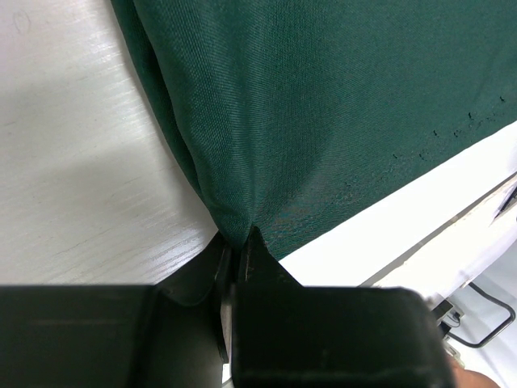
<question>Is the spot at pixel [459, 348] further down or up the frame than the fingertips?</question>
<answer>down</answer>
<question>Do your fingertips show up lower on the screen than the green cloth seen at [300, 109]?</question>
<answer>yes</answer>
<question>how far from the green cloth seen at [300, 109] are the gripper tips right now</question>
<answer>62 millimeters</answer>
